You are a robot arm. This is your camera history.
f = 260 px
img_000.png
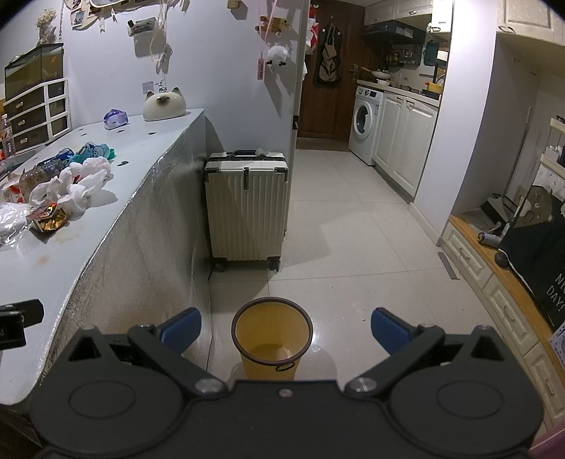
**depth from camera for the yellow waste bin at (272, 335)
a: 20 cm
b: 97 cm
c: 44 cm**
b

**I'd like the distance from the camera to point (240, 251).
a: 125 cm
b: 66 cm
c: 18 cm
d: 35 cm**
a

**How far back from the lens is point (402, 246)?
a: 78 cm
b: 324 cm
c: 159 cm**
c

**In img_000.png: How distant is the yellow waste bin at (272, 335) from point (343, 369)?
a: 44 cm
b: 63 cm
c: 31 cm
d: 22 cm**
c

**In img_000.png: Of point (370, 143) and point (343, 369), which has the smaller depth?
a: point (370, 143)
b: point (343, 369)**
b

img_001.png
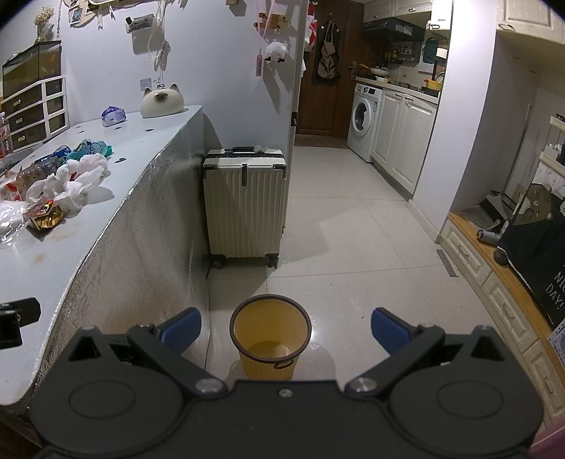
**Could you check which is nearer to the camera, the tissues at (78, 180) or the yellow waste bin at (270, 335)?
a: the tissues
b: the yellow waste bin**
a

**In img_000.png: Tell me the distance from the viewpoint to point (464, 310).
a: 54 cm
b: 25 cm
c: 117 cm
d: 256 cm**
c

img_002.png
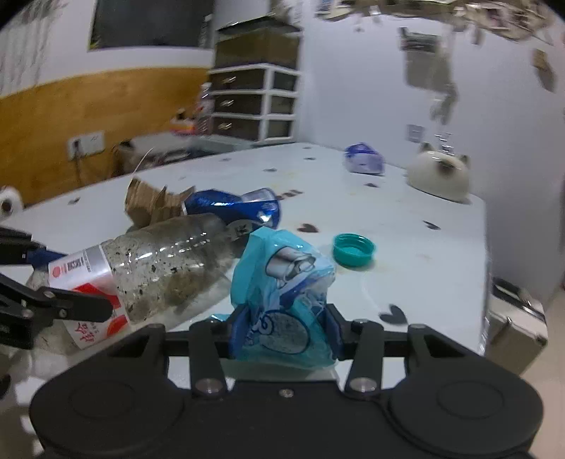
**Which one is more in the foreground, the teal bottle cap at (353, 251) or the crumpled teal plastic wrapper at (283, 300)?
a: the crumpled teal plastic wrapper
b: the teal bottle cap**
a

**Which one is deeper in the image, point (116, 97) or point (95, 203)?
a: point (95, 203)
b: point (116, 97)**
b

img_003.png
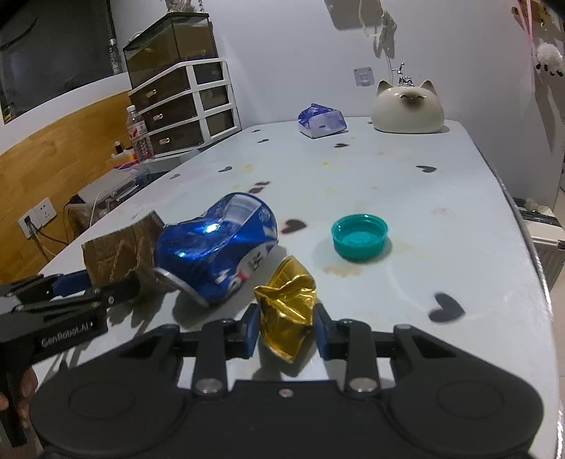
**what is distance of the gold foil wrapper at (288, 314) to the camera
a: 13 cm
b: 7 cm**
a

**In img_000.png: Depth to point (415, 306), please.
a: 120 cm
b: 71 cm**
a

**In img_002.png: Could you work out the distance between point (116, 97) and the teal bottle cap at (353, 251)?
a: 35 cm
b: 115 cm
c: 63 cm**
b

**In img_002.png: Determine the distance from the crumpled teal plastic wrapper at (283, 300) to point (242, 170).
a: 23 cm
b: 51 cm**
b

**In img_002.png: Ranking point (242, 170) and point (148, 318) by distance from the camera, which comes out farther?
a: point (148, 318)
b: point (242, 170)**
b

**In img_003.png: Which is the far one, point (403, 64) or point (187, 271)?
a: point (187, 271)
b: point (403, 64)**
b

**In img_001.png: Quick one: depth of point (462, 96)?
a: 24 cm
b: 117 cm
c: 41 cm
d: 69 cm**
b

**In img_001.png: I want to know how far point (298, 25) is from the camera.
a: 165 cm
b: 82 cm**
b

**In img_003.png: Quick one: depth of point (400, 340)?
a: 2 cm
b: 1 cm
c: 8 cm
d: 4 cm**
c

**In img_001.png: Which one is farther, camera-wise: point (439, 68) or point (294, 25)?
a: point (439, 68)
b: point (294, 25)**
a

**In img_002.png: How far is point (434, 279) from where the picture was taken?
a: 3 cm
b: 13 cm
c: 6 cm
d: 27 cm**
d

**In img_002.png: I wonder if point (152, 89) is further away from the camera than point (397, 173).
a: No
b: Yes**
b

